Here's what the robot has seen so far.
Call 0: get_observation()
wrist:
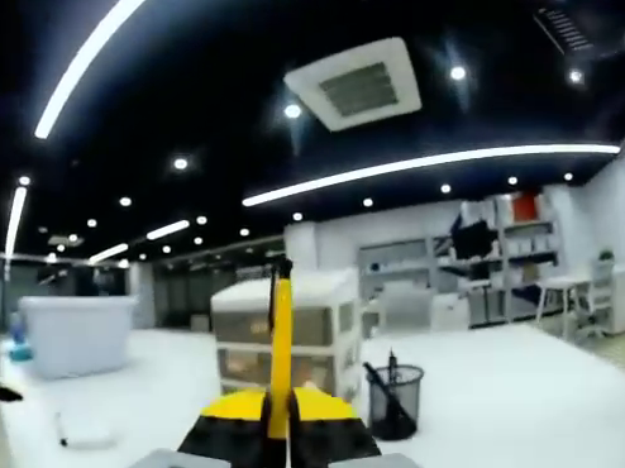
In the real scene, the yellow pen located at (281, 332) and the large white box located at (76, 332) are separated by 0.81 m, point to point.
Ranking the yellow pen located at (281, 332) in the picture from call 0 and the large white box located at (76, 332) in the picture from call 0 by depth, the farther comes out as the large white box.
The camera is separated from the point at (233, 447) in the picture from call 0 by 0.06 m.
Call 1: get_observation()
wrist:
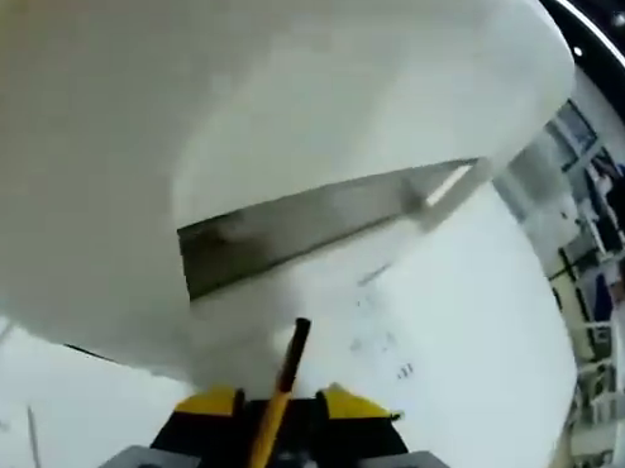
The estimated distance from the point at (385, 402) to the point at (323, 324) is 0.11 m.
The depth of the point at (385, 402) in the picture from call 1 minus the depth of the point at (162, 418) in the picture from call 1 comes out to 0.07 m.
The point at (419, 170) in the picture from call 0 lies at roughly 4.04 m from the camera.
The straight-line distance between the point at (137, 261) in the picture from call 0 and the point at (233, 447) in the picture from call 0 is 7.05 m.
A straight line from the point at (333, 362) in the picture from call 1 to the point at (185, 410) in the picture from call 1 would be 0.18 m long.
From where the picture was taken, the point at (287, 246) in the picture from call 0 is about 5.95 m away.
